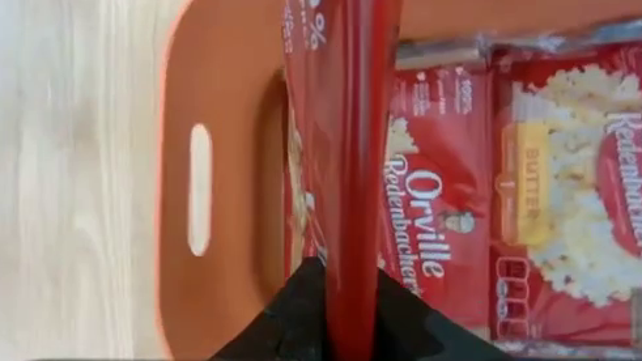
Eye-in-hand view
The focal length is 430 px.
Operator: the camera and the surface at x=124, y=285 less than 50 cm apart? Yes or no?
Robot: Yes.
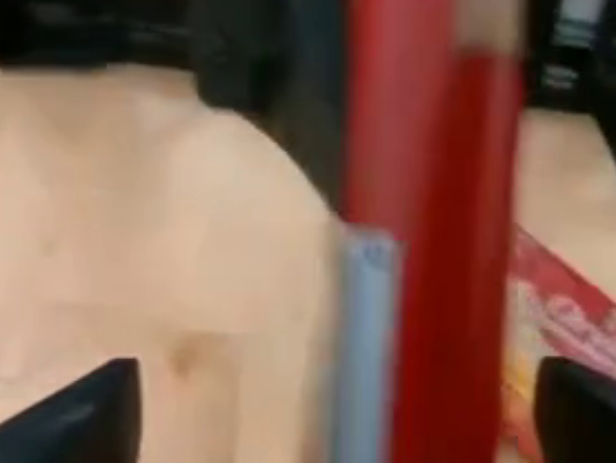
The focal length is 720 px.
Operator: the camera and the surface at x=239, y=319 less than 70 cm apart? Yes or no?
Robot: Yes.
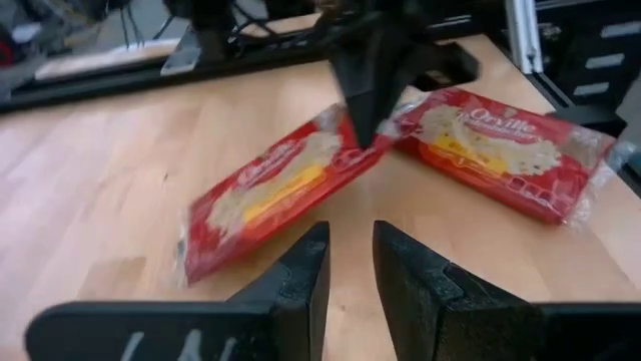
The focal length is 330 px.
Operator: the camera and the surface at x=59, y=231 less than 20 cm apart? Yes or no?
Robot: No.
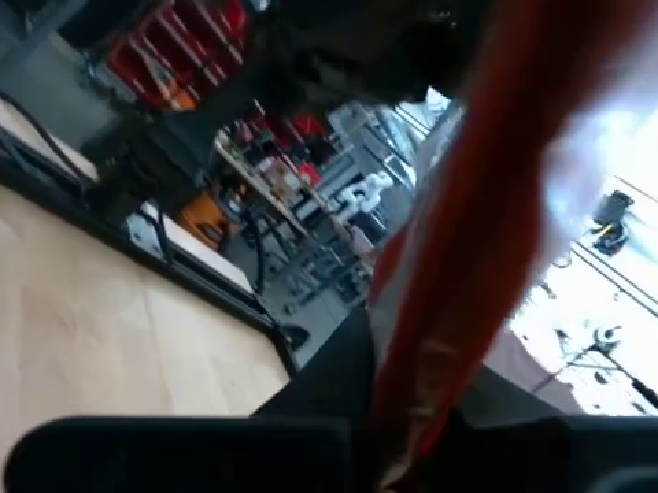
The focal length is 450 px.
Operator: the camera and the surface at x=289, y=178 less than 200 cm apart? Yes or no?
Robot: No.
